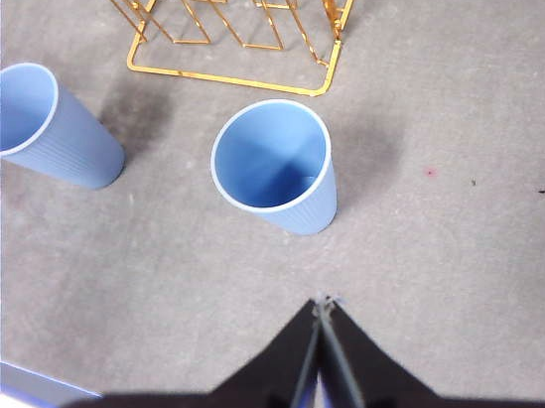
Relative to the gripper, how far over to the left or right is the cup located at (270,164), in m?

0.045 metres to the left

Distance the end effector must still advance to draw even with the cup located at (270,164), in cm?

24.4 centimetres

